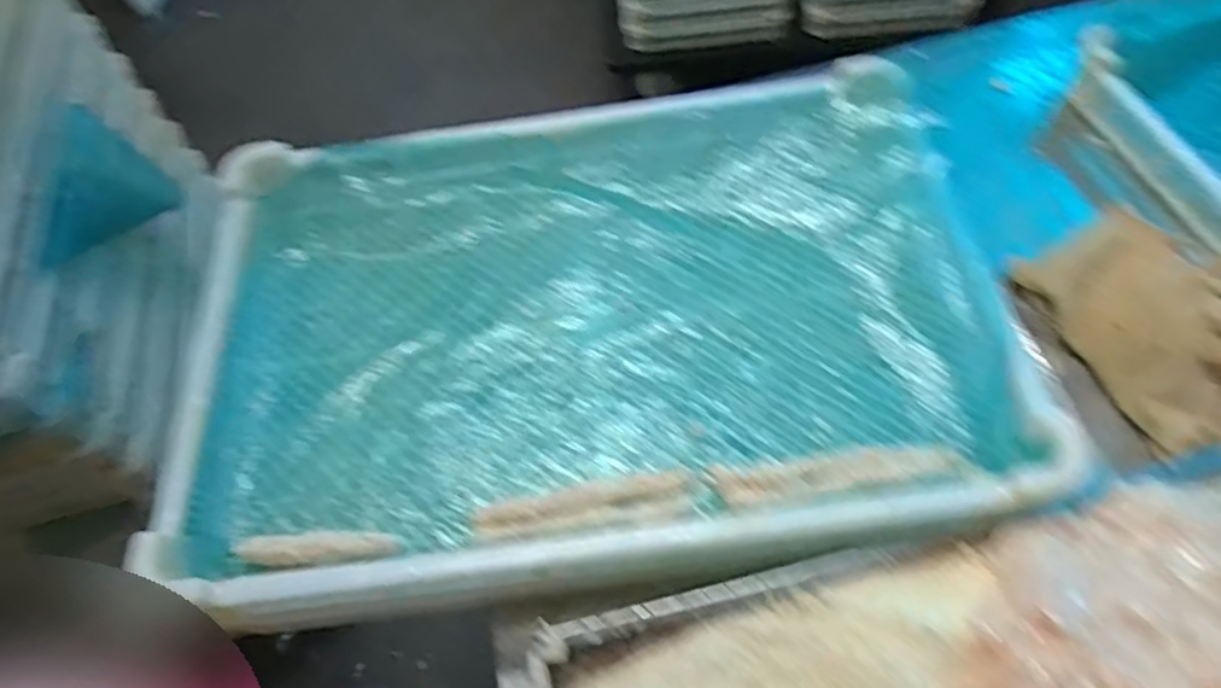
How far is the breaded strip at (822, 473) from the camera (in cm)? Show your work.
Endpoints: (714, 489), (964, 458)
True size ≈ 16.5 cm
Size in the image = √((964 - 714)² + (489 - 458)²) = 252 px
Focal length ≈ 730 px
Distance = focal length · true size / size in the image = 730 · 16.5 / 252 = 47.8 cm
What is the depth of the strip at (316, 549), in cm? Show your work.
Endpoints: (235, 554), (401, 541)
True size ≈ 11.2 cm
Size in the image = √((401 - 235)² + (554 - 541)²) = 167 px
Distance = focal length · true size / size in the image = 730 · 11.2 / 167 = 49.0 cm
